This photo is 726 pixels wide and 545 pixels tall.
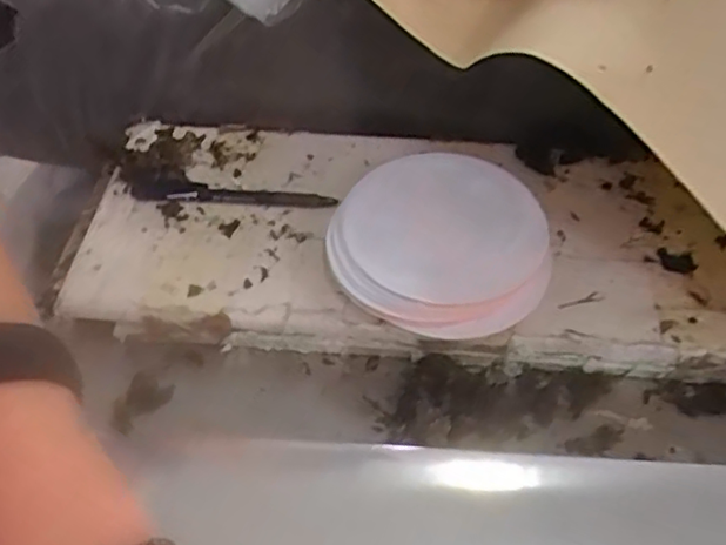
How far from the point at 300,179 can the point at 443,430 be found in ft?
0.68

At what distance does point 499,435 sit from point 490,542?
0.06 m

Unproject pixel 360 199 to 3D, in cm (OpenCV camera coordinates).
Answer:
(-0.2, -4.5, 45.3)

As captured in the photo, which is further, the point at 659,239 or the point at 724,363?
the point at 659,239

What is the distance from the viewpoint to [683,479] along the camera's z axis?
14.19 inches

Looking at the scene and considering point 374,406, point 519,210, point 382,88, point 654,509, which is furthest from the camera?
point 382,88

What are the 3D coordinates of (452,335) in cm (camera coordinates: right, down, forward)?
(5.0, 3.5, 41.0)

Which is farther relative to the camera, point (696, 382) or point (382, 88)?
point (382, 88)

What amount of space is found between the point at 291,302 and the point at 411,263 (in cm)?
7.4

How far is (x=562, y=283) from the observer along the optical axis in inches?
17.21

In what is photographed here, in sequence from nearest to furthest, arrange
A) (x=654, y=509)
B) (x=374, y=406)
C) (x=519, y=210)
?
1. (x=654, y=509)
2. (x=374, y=406)
3. (x=519, y=210)

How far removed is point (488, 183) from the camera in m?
0.46

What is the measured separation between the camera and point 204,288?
0.44m

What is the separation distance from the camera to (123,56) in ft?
1.68

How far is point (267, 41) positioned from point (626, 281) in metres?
0.28

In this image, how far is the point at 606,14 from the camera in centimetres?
39.6

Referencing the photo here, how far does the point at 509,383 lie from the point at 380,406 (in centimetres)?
7.8

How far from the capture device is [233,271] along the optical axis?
44.6 centimetres

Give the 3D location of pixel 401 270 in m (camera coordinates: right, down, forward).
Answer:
(0.022, -0.001, 0.415)

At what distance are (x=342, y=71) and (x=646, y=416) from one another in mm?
289

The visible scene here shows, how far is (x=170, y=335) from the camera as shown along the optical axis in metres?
0.43

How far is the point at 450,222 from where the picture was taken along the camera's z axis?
43.8 centimetres
